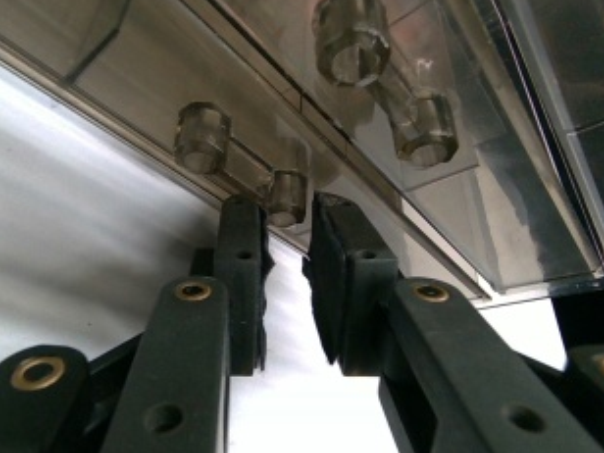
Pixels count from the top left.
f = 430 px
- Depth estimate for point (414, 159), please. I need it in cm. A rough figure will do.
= 8
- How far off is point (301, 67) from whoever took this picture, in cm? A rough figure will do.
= 7
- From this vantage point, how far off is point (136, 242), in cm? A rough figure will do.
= 8
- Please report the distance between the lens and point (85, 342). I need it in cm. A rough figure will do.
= 7
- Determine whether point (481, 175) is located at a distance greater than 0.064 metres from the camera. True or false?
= true
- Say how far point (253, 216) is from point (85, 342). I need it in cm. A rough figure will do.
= 4
